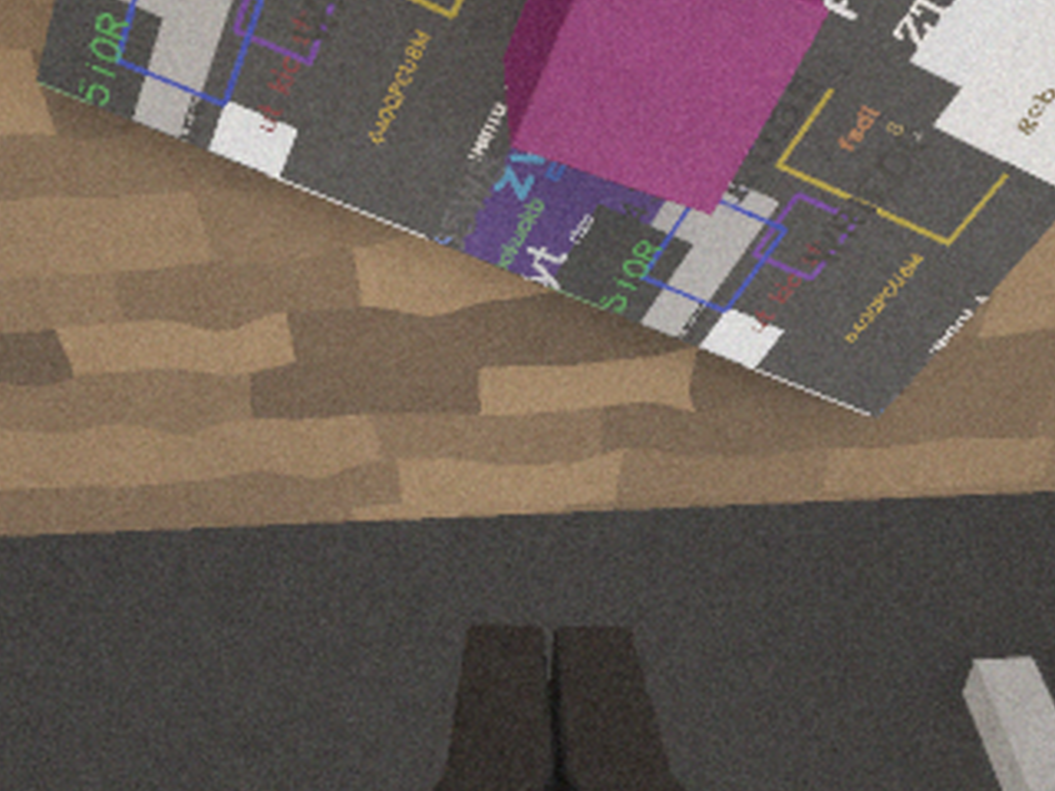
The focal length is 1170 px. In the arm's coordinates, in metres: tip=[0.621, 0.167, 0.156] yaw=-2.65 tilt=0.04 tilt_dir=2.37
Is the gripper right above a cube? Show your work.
Cube: at (654, 37)
Spot straight below the gripper: (500, 74)
Gap right in the picture ≈ 0.025 m
Gap up in the picture ≈ 0.024 m
Picture right, in the arm's axes = (cos(yaw), sin(yaw)) = (cos(-2.65), sin(-2.65)) = (-0.882, -0.472)
Picture up, in the arm's axes = (-sin(yaw), cos(yaw)) = (0.472, -0.882)
Move = gap right × picture right + gap up × picture up = 0.025 × (-0.882, -0.472) + 0.024 × (0.472, -0.882) = (-0.011, -0.033) m
Goal = tip + move = (0.621, 0.167) + (-0.011, -0.033) = (0.610, 0.134) m
Length of the move = √((-0.011)² + (-0.033)²) = 0.035 m
Lined up (within 0.02 m)? 0.035 ≥ 0.02, so no
